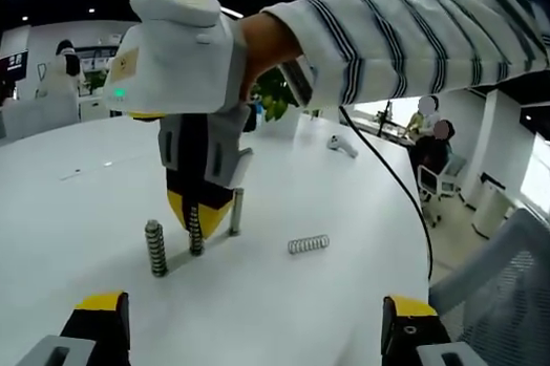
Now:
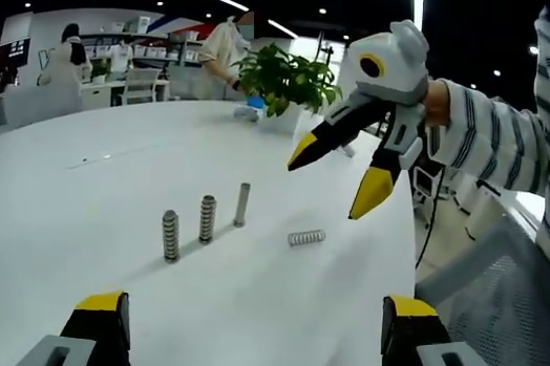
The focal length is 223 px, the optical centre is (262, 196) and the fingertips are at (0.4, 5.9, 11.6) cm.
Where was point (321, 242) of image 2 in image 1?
[324, 248]
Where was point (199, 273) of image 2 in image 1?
[193, 284]
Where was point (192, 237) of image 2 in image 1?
[182, 248]
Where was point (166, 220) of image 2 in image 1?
[149, 231]
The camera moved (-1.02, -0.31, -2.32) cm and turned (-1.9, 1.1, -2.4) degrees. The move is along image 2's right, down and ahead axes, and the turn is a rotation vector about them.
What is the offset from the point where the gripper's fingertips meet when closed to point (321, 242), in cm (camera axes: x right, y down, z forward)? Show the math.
In image 1: (324, 248)
Lens distortion: small
With the camera's turn undone = (324, 248) rotated by (1.9, -1.1, 2.4) degrees = (317, 242)
Parallax in x = 317 - 321 = -4 px, too small to triangulate
Depth by eye ≈ 29.4 cm
Right of the camera ≈ 8.2 cm
Down from the camera ≈ 6.3 cm
From the fingertips = (right, down, depth) - fingertips = (8.2, 6.3, 29.4) - (0.4, 5.9, 11.6) = (7.8, 0.4, 17.8) cm
Would the fingertips close on that exact spot? no
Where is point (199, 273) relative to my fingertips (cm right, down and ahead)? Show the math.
In image 1: (193, 284)
Lens distortion: too large to triangulate
Depth by eye ≈ 20.8 cm
Right of the camera ≈ -6.2 cm
Down from the camera ≈ 7.7 cm
From the fingertips = (right, down, depth) - fingertips = (-6.2, 7.7, 20.8) - (0.4, 5.9, 11.6) = (-6.6, 1.8, 9.2) cm
Would the fingertips close on that exact spot? no
